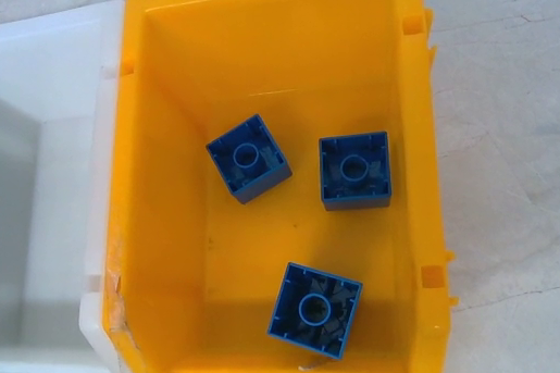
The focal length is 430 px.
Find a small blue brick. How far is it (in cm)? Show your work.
Location: (249, 160)
Endpoints: (231, 130), (266, 189)
Size in pixels = sqrt((266 - 231)**2 + (189 - 130)**2) = 69 px
Physical size ~ 3.5 cm
Depth = focal length * physical size / size in pixels = 430 * 3.5 / 69 = 21.8 cm
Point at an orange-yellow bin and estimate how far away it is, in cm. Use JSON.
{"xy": [326, 57], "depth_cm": 20.7}
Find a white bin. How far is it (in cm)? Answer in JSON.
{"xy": [15, 98], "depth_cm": 25.1}
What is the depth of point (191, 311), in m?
0.213
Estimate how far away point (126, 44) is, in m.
0.179
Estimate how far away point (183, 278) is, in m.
0.205
